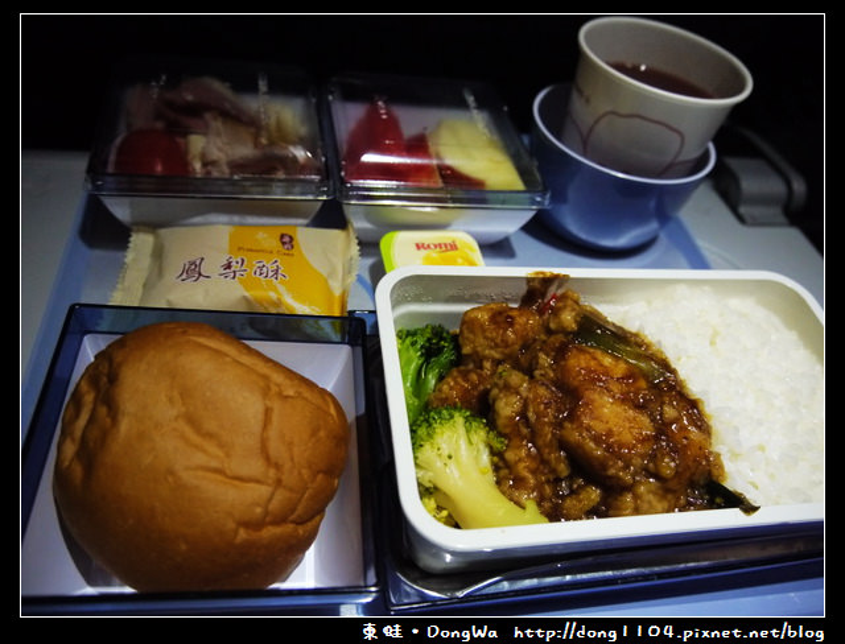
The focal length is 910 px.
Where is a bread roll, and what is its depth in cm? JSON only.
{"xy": [197, 462], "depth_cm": 28.7}
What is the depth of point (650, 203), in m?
0.422
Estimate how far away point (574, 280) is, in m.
0.369
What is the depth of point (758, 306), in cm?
38.9
